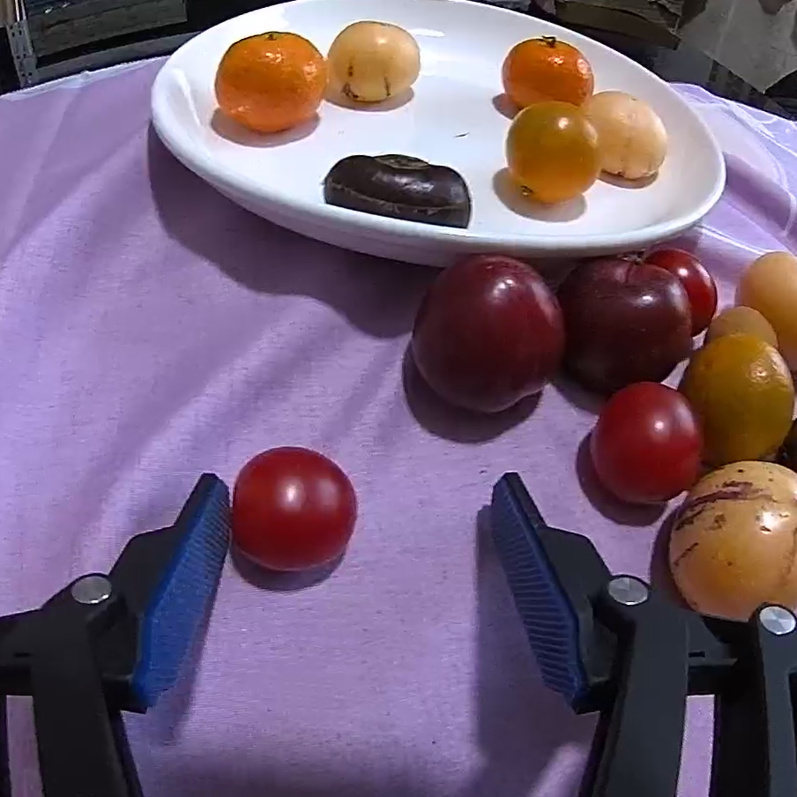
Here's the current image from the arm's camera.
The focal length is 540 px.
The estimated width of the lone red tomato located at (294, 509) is 1.1 inches.
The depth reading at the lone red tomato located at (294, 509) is 4.2 inches.
